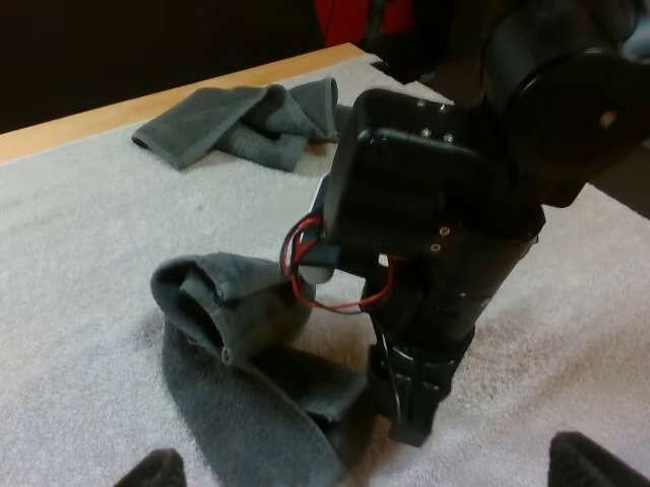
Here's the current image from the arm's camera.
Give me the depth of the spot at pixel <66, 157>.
I'd say 61.4 cm.
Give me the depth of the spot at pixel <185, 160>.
I'd say 61.8 cm.
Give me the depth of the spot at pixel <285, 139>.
I'd say 65.2 cm.
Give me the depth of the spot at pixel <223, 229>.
I'd say 56.7 cm.
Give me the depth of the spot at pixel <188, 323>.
I'd say 42.6 cm.
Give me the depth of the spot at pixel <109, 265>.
I'd say 52.0 cm.
